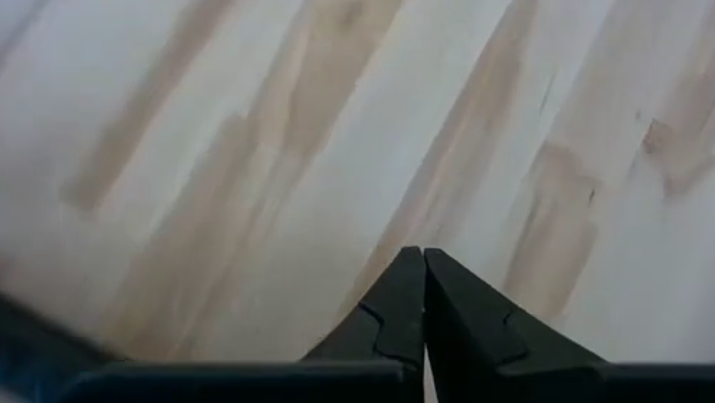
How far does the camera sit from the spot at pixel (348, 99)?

Close to 21.7 centimeters.

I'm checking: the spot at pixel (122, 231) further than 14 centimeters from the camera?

Yes

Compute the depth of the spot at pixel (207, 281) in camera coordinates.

I'd say 20.9 centimeters.

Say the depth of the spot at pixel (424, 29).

22.1 centimeters, roughly.

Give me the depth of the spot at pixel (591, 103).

It's roughly 22.2 centimeters from the lens.

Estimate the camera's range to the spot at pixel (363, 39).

I'd estimate 21.9 centimeters.

